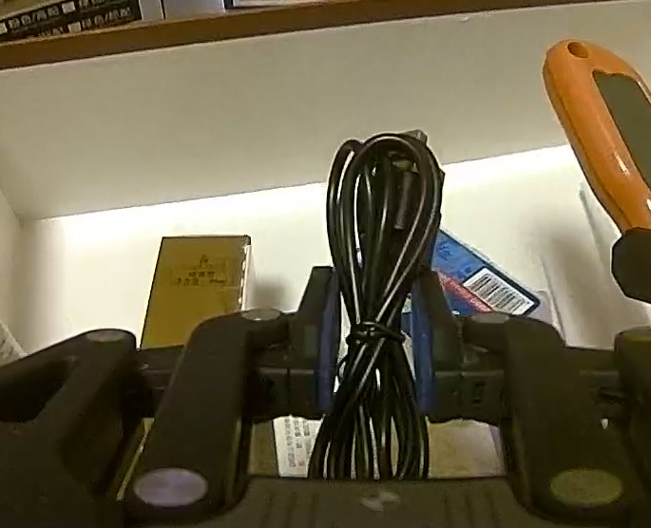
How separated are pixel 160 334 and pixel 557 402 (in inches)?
7.01

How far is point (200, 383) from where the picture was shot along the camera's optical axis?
8.9 cm

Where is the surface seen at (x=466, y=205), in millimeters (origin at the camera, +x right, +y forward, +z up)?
(69, 346, 28)

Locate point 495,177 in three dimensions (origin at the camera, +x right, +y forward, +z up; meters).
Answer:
(0.087, 0.353, 0.043)

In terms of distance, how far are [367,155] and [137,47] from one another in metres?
0.135

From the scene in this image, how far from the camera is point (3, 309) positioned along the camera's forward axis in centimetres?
30.0

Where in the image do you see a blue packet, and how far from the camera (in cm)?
[484, 280], 27.9 cm

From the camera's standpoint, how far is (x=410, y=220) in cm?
15.6

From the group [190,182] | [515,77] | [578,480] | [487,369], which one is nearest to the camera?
[578,480]

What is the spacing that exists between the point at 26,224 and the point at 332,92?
0.170m

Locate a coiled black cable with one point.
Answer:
[384, 233]

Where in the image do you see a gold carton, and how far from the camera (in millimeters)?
(199, 280), 255 millimeters

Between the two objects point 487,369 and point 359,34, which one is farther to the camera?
point 359,34

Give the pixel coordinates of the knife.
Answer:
[626,147]

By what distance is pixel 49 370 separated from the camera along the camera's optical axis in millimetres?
90

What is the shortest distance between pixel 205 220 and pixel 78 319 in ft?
0.257

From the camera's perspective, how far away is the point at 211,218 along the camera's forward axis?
0.341 meters

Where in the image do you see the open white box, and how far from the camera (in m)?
[246, 100], 0.288 m

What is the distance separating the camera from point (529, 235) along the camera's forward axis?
0.339 metres

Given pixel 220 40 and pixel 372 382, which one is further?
pixel 220 40

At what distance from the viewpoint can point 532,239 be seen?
0.337m

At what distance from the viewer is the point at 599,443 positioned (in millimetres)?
71
